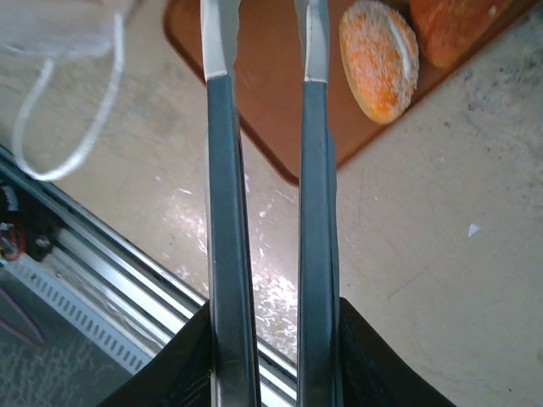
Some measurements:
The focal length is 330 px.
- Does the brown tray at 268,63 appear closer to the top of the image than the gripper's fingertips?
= yes
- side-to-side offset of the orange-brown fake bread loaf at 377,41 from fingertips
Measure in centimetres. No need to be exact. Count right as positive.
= 9
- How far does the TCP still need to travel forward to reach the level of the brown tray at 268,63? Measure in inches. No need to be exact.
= 12
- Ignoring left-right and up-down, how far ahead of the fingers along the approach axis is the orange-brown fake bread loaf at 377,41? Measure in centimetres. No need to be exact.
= 24
